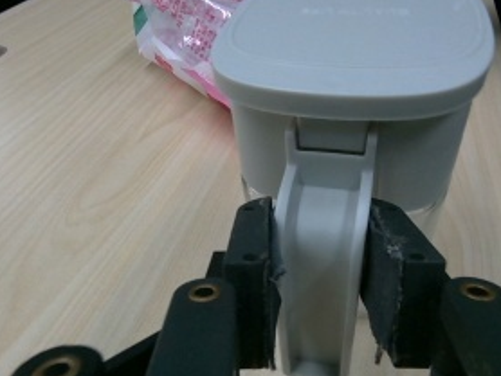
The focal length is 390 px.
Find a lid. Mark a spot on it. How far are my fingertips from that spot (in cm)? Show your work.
Where the fingertips would meet: pixel (318, 227), depth ~ 11.4 cm
Lid: pixel (336, 53), depth ~ 8.5 cm
Forward = object depth - fingertip depth = 8.5 - 11.4 = -2.9 cm
Right of the fingertips ~ 0.1 cm
Down from the fingertips ~ -4.0 cm
Total distance = sqrt(forward**2 + right**2 + down**2) = sqrt((-2.9)**2 + 0.1**2 + (-4.0)**2) = 4.9 cm
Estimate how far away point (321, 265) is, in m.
0.090
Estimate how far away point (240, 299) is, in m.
0.076
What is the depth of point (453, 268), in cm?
18.4
